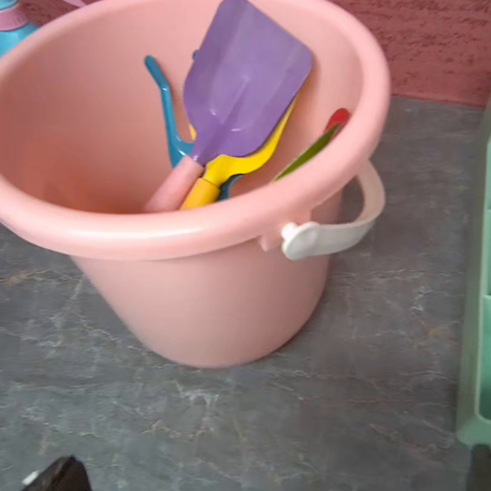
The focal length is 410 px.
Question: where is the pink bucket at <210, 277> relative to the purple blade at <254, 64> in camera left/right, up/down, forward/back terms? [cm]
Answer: left: 1.7 centimeters; down: 12.7 centimeters; back: 8.3 centimeters

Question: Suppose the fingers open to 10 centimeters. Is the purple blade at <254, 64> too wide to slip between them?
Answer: no

